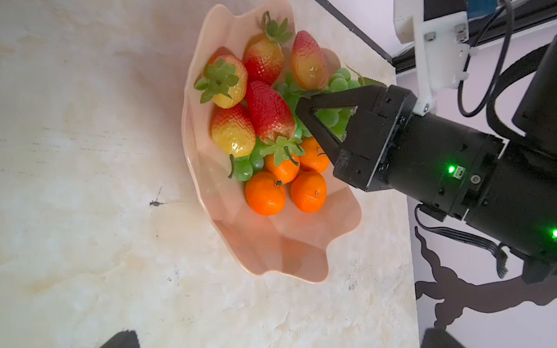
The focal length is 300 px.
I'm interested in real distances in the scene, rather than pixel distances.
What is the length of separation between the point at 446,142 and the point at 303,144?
0.17 meters

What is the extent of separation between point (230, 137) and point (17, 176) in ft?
0.47

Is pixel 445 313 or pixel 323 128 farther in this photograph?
pixel 445 313

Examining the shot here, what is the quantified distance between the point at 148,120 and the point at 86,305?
5.25 inches

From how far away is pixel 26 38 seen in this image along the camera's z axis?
0.19 m

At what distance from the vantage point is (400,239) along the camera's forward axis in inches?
24.38

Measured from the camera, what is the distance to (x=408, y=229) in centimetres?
65.8

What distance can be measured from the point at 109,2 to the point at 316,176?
0.772ft

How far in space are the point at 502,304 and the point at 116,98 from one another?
751mm

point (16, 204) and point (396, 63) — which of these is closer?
point (16, 204)

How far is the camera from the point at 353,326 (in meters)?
0.44

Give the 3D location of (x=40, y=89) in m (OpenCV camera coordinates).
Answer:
(-0.153, -0.051, 0.191)

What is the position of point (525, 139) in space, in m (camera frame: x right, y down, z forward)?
(0.147, -0.019, 0.179)

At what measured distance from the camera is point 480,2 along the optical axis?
0.20 m

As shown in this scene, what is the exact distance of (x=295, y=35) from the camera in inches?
11.69

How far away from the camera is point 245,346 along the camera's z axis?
0.29 meters

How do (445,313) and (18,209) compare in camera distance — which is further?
(445,313)

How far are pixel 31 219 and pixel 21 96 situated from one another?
71 millimetres

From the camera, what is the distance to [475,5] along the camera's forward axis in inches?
7.92

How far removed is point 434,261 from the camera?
691 mm

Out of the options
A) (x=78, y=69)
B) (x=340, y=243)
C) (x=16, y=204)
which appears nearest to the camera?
(x=16, y=204)

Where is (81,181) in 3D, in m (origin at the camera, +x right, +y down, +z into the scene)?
(-0.134, 0.005, 0.202)

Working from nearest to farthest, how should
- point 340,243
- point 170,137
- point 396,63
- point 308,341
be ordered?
point 170,137, point 308,341, point 340,243, point 396,63
